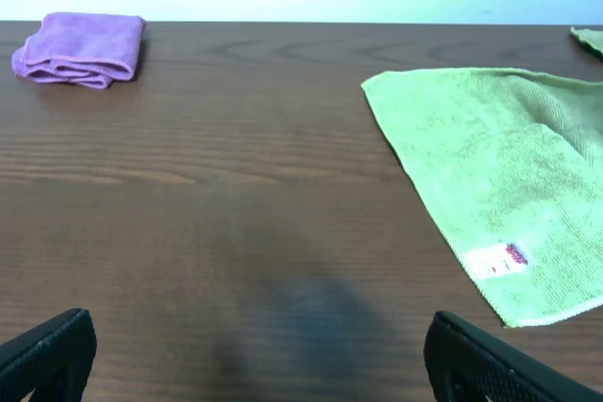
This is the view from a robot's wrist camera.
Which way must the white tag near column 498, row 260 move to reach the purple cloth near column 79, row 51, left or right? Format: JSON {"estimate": "left"}
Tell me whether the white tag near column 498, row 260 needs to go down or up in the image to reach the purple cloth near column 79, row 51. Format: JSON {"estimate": "up"}
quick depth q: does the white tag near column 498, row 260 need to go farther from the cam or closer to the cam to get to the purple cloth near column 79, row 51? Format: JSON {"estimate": "farther"}
